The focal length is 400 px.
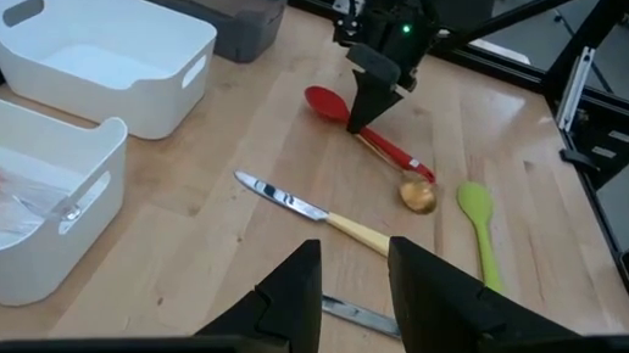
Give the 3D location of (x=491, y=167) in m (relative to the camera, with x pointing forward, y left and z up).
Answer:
(0.533, -0.240, 0.012)

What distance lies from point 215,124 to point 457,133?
0.34 meters

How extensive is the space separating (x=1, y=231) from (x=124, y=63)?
0.853 feet

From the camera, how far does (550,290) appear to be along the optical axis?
401mm

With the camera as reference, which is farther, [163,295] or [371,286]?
[371,286]

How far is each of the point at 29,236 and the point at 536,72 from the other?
834 mm

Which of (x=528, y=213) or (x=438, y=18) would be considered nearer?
(x=438, y=18)

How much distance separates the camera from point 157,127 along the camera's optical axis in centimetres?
39.9

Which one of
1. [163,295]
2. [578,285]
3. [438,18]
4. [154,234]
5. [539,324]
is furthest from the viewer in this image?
[578,285]

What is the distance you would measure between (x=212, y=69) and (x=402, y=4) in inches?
10.34

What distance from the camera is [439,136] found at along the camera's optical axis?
552mm

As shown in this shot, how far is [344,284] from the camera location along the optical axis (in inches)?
13.60

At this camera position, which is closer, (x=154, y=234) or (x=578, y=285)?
(x=154, y=234)

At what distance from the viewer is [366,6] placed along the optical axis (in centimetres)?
42.1

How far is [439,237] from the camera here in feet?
1.36

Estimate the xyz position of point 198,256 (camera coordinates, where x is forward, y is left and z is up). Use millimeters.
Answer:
(330, 98, -67)

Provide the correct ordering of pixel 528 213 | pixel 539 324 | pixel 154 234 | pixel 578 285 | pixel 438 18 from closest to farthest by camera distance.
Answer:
pixel 539 324 < pixel 154 234 < pixel 438 18 < pixel 578 285 < pixel 528 213

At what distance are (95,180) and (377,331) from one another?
0.24 m

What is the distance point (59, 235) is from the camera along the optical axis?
0.822 ft

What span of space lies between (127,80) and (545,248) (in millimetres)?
522

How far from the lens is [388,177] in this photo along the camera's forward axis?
18.29 inches

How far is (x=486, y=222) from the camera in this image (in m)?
0.45

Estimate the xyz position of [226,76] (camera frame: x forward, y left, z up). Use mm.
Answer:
(527, 118, 134)
